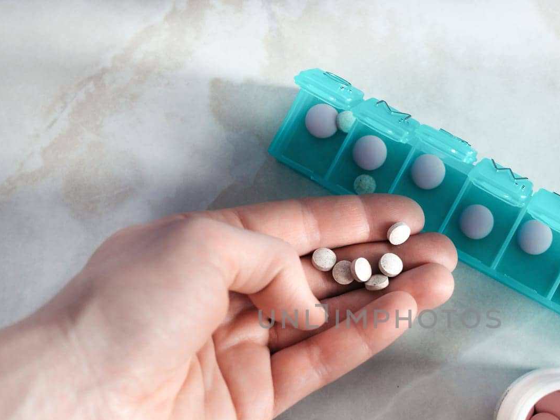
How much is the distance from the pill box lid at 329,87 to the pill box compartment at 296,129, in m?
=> Close to 0.020 m.
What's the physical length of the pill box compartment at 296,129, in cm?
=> I'd guess 3.5 cm.
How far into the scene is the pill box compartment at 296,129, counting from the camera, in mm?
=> I'd say 297 mm.
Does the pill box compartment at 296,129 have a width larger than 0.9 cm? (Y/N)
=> Y.
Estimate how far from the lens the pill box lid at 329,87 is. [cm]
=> The depth is 28.6 cm.
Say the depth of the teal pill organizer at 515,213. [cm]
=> Its depth is about 29.4 cm.
